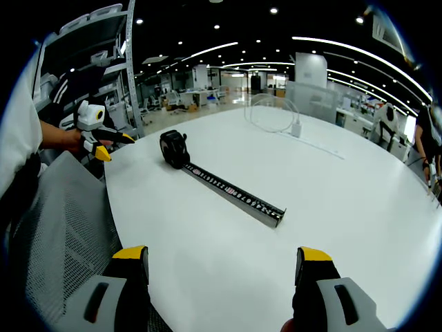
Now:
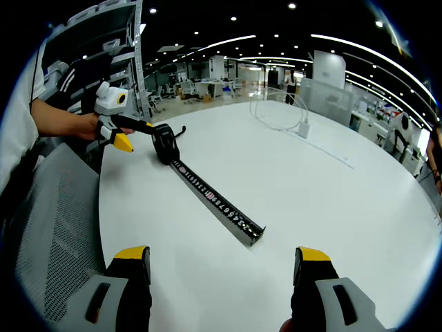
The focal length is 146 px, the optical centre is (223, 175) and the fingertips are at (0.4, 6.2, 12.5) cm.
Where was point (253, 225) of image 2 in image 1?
[275, 209]
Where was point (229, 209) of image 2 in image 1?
[251, 199]
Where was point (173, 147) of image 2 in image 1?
[183, 152]
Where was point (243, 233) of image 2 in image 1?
[267, 217]
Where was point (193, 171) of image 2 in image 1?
[208, 172]
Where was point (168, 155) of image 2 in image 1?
[179, 160]
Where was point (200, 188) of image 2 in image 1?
[219, 185]
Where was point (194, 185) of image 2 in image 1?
[212, 184]
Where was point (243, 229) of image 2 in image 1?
[267, 214]
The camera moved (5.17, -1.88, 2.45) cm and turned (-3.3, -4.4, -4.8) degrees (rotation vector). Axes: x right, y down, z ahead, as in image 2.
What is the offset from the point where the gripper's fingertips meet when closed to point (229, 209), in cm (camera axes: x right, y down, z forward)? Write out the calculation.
Same point in image 1: (251, 199)
Lens distortion: small
With the camera's turn undone = (251, 199) rotated by (3.3, 4.4, 4.8) degrees = (261, 194)
Shift in x = 261 - 229 = 32 px
Pixels from centre = 261 - 223 = 38 px
Depth = (focal length · move right - pixels from centre · move ahead) / shift = (146 · 5.17 - 38 · 2.45) / 32 = (754.82 - 93.1) / 32 = 661.72 / 32 = 20.7 cm
Right of the camera = (x - centre x) · depth / focal length = (229 - 223) · 20.7 / 146 = 0.9 cm
Down from the camera = (y - centre y) · depth / focal length = (209 - 175) · 20.7 / 146 = 4.8 cm
From the fingertips = (right, down, depth) - fingertips = (0.9, 4.8, 20.7) - (0.4, 6.2, 12.5) = (0.5, -1.4, 8.2) cm
Between the fingers? no
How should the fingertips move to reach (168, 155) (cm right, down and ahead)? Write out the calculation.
Same point in image 1: (179, 160)
Lens distortion: too large to triangulate
Estimated depth ≈ 31.7 cm
Right of the camera ≈ -12.6 cm
Down from the camera ≈ -4.5 cm
From the fingertips = (right, down, depth) - fingertips = (-12.6, -4.5, 31.7) - (0.4, 6.2, 12.5) = (-13.0, -10.7, 19.2) cm
Between the fingers? no
